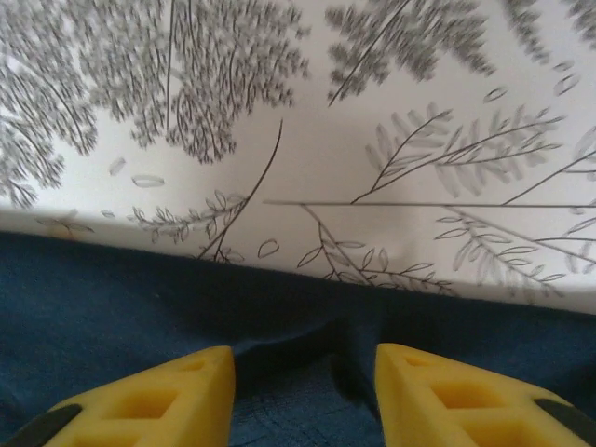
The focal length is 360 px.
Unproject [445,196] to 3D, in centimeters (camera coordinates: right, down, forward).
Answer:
(3.9, -0.7, 9.7)

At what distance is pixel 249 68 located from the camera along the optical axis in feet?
0.31

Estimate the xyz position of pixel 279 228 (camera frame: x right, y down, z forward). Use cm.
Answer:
(-0.6, 0.2, 10.2)

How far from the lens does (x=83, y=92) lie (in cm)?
9.8

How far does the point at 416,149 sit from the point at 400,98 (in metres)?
0.01

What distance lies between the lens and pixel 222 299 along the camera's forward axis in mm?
105

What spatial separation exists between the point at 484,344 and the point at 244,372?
0.229 ft

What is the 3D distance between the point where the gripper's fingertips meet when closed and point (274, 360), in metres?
0.02

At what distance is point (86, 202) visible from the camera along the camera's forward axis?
105 mm

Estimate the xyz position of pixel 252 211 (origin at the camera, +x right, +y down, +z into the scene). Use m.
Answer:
(-0.013, -0.003, 0.102)

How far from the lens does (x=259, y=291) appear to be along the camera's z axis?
0.10 metres

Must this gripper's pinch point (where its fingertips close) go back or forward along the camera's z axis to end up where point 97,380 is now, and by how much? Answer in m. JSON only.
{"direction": "forward", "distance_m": 0.018}

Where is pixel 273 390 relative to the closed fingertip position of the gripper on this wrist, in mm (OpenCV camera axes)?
(-9, 14, 13)

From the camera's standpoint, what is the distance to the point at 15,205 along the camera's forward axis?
0.352 ft

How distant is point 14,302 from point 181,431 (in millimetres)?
82

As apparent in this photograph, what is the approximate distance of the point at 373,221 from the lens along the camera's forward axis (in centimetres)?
10.0

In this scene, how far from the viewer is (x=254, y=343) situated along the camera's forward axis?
106mm

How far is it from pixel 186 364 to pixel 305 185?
53 millimetres

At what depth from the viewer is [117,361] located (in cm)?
11.0

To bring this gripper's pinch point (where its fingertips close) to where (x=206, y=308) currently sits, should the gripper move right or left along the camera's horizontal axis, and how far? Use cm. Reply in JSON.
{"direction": "left", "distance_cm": 2.9}

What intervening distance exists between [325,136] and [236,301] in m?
0.05

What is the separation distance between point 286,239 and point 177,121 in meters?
0.04
